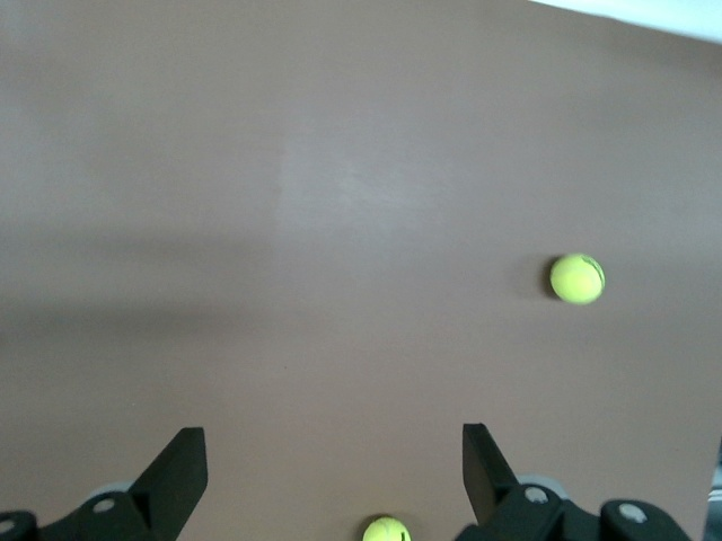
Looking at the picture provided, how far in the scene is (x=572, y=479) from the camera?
688 mm

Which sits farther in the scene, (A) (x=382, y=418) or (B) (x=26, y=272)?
(A) (x=382, y=418)

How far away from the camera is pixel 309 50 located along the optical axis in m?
0.521

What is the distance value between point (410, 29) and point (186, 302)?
43.7 cm

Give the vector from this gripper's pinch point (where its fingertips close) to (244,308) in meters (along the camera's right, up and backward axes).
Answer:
(-0.139, 0.014, -0.385)

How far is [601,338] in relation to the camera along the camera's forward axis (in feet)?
2.170

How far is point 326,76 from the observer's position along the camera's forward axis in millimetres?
529

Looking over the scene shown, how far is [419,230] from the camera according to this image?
0.581 metres

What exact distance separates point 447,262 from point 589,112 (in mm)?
291

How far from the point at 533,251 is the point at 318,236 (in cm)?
30.4

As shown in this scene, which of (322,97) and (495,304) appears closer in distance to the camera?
(322,97)

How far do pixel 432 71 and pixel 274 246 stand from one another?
29.9 centimetres

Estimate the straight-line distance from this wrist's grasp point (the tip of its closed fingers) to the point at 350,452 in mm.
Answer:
482

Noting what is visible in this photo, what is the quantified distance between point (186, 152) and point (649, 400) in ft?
2.545

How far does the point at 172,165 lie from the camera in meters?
0.509

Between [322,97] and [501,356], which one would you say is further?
[501,356]

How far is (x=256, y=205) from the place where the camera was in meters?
0.535

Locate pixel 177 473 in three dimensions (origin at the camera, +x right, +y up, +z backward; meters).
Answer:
(-0.054, -0.059, -0.126)

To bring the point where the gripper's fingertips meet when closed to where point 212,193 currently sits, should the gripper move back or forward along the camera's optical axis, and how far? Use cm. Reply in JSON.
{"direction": "forward", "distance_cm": 35.9}

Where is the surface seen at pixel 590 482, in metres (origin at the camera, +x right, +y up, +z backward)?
(0.365, -0.340, -0.696)

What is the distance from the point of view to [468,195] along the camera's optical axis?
1.926 feet

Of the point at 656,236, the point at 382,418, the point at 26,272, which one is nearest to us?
the point at 26,272

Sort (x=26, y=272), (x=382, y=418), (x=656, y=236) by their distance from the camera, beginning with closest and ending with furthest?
(x=26, y=272) < (x=382, y=418) < (x=656, y=236)

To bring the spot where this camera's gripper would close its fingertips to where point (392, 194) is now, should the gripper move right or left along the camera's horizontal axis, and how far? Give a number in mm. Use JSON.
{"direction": "right", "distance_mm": 47}

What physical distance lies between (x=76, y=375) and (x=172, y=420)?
12.5cm

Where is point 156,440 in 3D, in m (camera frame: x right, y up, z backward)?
(-0.264, -0.214, -0.551)

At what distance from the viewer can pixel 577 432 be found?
26.66 inches
